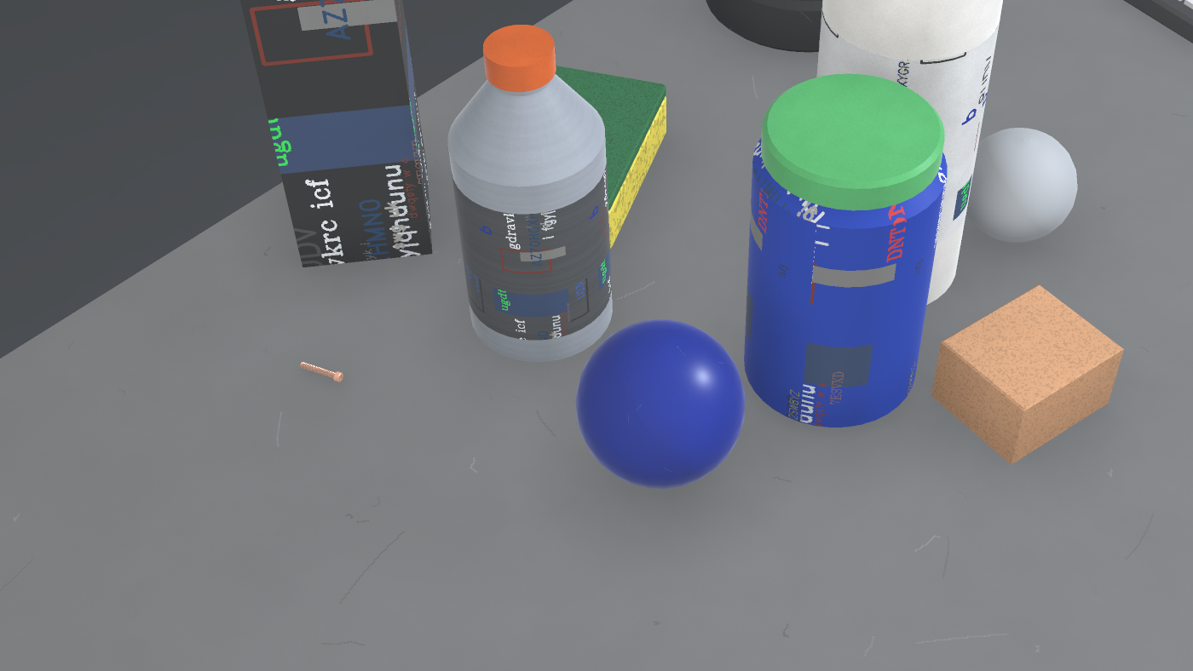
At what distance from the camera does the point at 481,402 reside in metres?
0.741

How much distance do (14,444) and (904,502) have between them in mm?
404

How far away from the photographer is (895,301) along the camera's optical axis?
66.4 centimetres

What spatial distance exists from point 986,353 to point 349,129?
310mm

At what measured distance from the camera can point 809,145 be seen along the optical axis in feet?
2.079

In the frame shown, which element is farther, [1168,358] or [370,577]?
[1168,358]

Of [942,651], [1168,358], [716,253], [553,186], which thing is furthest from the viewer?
[716,253]

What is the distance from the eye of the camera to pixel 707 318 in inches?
30.46

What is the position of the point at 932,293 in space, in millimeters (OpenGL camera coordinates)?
(163, 20, -771)

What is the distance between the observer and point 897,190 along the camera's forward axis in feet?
2.039

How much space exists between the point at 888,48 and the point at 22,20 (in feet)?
6.143

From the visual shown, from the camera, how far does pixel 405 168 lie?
0.770 m

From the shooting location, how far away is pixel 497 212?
692mm

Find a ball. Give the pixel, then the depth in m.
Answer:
(1021, 185), 0.762 m

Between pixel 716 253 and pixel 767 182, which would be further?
pixel 716 253

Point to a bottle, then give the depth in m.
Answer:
(532,203), 0.686 m

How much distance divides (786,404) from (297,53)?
270mm

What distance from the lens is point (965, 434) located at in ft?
2.352

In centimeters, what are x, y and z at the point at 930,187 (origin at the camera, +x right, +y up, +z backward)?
(13.4, 5.9, -63.8)
